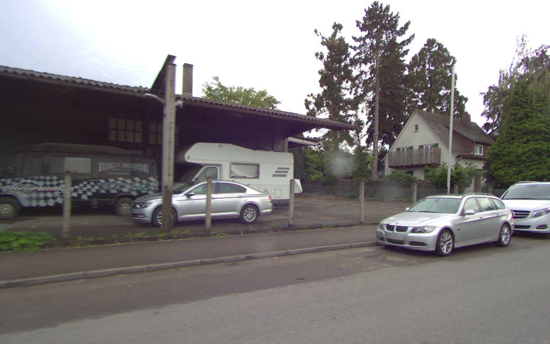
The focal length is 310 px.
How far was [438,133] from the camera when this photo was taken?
3180cm

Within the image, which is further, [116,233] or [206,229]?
[206,229]

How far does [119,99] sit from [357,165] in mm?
43365

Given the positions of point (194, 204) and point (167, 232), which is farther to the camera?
point (194, 204)

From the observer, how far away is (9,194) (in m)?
9.80

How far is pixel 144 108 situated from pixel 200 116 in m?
2.44

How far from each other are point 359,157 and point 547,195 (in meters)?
41.6

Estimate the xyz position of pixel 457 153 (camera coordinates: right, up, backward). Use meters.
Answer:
(17.86, 1.78, -30.10)

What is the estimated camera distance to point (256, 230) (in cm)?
934

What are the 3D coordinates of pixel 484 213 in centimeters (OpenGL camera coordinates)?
(558, -106, -818)

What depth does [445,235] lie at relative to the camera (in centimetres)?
734

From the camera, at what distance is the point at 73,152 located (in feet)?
34.0

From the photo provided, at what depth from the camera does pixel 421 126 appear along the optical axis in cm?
3331

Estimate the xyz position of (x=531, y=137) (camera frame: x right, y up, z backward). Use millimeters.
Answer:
(15615, 2017, -18826)

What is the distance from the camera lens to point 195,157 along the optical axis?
11.8 m

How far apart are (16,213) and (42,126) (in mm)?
3462

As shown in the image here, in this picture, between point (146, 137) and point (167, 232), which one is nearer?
point (167, 232)

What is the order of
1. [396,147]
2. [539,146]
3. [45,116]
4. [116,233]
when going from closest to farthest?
[116,233] < [45,116] < [539,146] < [396,147]

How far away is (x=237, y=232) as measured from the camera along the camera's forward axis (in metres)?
8.85

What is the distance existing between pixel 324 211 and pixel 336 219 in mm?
3415

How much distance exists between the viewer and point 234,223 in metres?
9.96

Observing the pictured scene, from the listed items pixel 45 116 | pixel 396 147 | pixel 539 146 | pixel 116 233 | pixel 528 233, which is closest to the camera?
pixel 116 233

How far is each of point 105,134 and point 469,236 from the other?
13.5 metres
